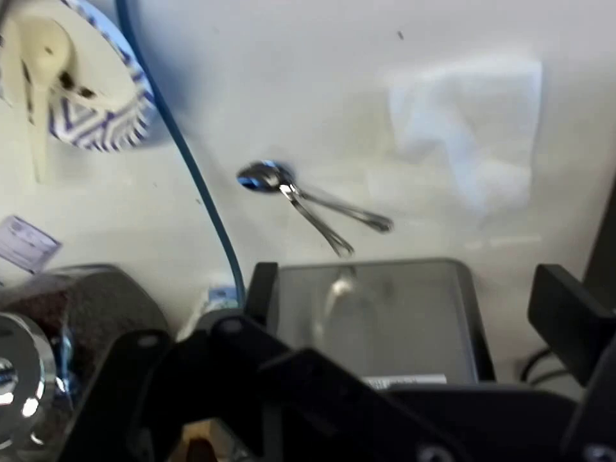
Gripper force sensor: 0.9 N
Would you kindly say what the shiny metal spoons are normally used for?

Eating or stirring

Depth check: which is nearer the camera, the spot at pixel 468,222 or the pale spoon at 43,64? Tell me briefly.

The pale spoon at 43,64 is the nearer one.

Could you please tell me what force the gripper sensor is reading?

The gripper force sensor is reading 0.9 N.

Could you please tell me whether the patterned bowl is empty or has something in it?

The patterned bowl has something in it.

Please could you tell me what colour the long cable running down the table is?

The long cable is blue.

